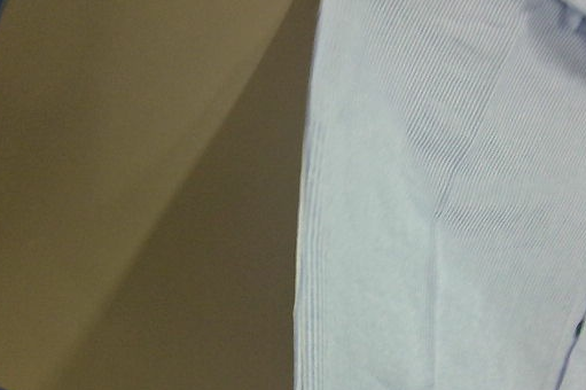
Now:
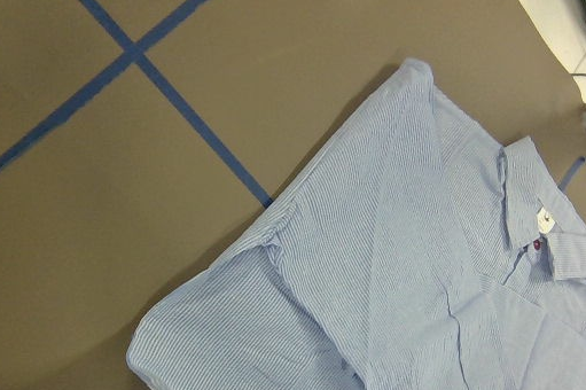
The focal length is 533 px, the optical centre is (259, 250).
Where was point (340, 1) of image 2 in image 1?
out of view
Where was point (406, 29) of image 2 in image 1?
out of view
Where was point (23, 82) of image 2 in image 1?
out of view
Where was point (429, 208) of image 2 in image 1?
out of view
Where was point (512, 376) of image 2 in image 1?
out of view
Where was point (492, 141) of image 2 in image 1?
out of view
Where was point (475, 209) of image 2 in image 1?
out of view
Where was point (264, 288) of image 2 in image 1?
out of view
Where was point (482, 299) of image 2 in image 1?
out of view
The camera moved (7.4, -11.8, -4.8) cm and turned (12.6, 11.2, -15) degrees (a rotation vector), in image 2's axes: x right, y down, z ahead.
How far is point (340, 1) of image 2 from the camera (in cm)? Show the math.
Same point in image 1: out of view, so can't triangulate
Depth by eye ≈ 48.1 cm
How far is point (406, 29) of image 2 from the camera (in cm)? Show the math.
Same point in image 1: out of view, so can't triangulate
Depth by eye ≈ 51.6 cm
